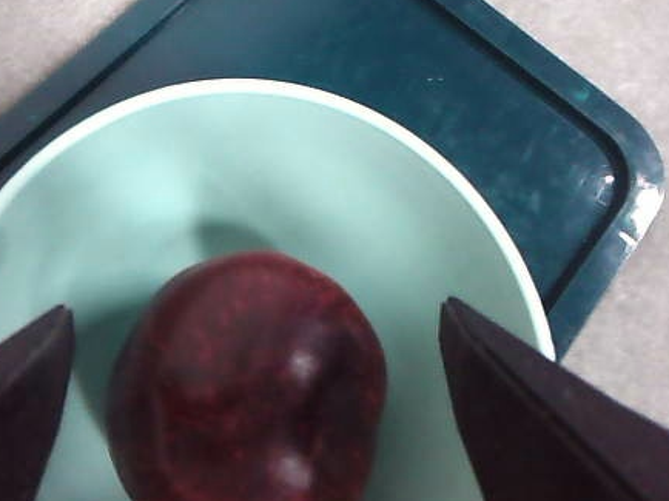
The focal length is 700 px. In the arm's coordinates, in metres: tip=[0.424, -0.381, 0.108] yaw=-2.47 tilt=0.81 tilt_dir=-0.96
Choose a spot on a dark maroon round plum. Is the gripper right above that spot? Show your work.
Dark maroon round plum: pixel (245, 392)
Where the gripper would land: (260, 336)
Error right in the image ≈ -0.003 m
Error up in the image ≈ -0.010 m
Image right, in the arm's axes = (cos(yaw), sin(yaw)) = (cos(-2.47), sin(-2.47)) = (-0.783, -0.622)
Image up, in the arm's axes = (-sin(yaw), cos(yaw)) = (0.622, -0.783)
Move = error right × image right + error up × image up = -0.003 × (-0.783, -0.622) + (-0.010) × (0.622, -0.783) = (-0.004, 0.010) m
Goal = tip + move = (0.424, -0.381) + (-0.004, 0.010) = (0.420, -0.371) m
Length of the move = √((-0.004)² + 0.010²) = 0.011 m
Lined up (within 0.02 m)? 0.011 < 0.02, so yes
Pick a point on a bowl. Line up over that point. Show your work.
Bowl: pixel (184, 174)
Where the gripper would land: (260, 336)
Error right in the image ≈ -0.018 m
Error up in the image ≈ 0.046 m
Image right, in the arm's axes = (cos(yaw), sin(yaw)) = (cos(-2.47), sin(-2.47)) = (-0.783, -0.622)
Image up, in the arm's axes = (-sin(yaw), cos(yaw)) = (0.622, -0.783)
Move = error right × image right + error up × image up = -0.018 × (-0.783, -0.622) + 0.046 × (0.622, -0.783) = (0.043, -0.025) m
Goal = tip + move = (0.424, -0.381) + (0.043, -0.025) = (0.467, -0.406) m
Length of the move = √(0.043² + (-0.025)²) = 0.050 m
Lined up to begin with (within 0.02 m)? 0.050 ≥ 0.02, so no
